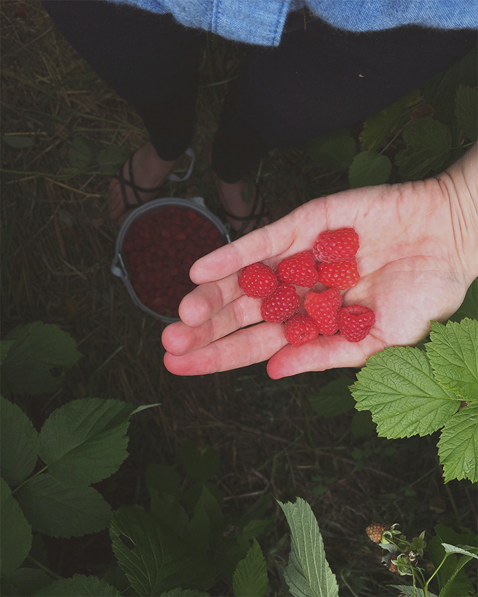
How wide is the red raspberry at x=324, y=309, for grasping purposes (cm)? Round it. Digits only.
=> 2
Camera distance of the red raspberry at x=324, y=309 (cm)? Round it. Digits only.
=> 45
